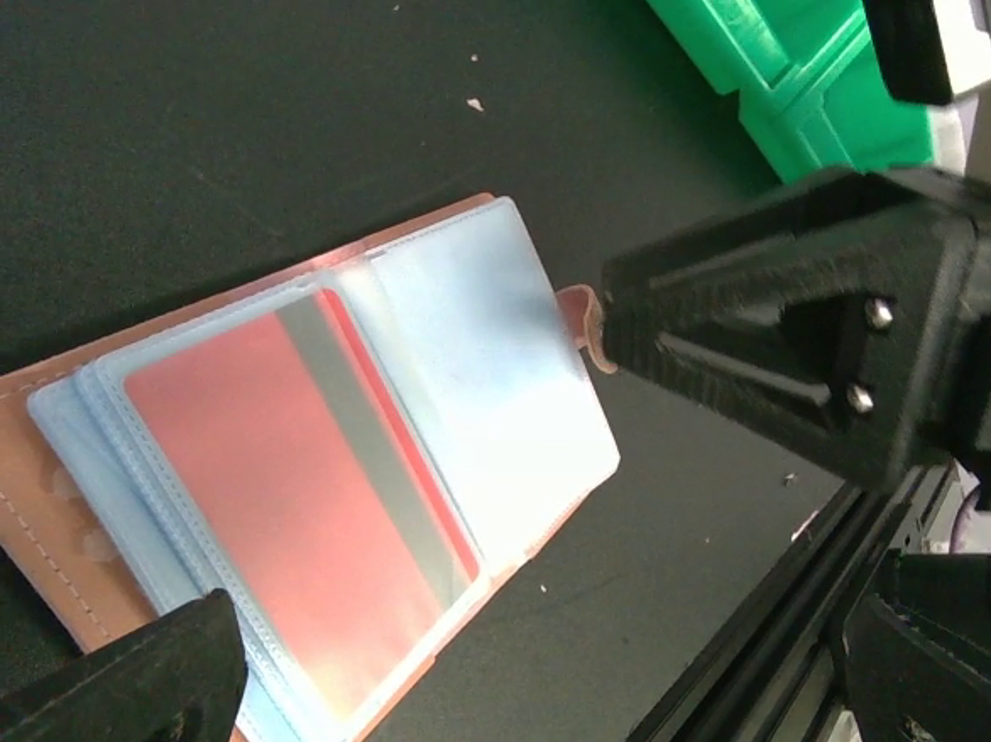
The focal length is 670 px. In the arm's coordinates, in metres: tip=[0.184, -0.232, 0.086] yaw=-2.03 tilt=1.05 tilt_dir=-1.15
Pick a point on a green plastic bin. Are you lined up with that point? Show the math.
Green plastic bin: pixel (799, 56)
Going straight down, the gripper lands at: (308, 625)
Error right in the picture ≈ 0.214 m
Error up in the picture ≈ 0.274 m
Picture right, in the arm's axes = (cos(yaw), sin(yaw)) = (cos(-2.03), sin(-2.03)) = (-0.443, -0.896)
Picture up, in the arm's axes = (-sin(yaw), cos(yaw)) = (0.896, -0.443)
Move = error right * picture right + error up * picture up = 0.214 * (-0.443, -0.896) + 0.274 * (0.896, -0.443) = (0.151, -0.313) m
Target = tip + move = (0.184, -0.232) + (0.151, -0.313) = (0.335, -0.545) m
Length of the move = sqrt(0.151^2 + (-0.313)^2) = 0.348 m
Lined up (within 0.02 m)? 0.348 >= 0.02, so no
